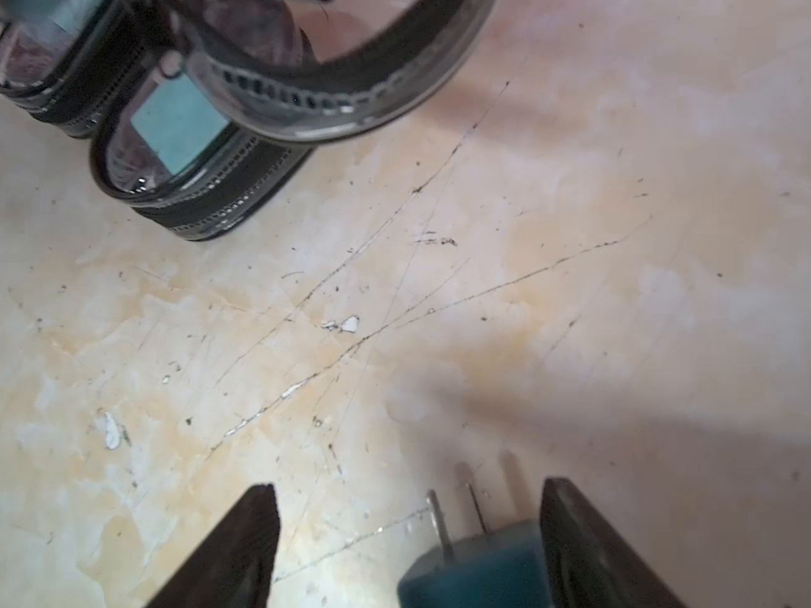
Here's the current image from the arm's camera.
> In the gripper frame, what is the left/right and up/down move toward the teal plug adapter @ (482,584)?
right: 19 millimetres, then down: 21 millimetres
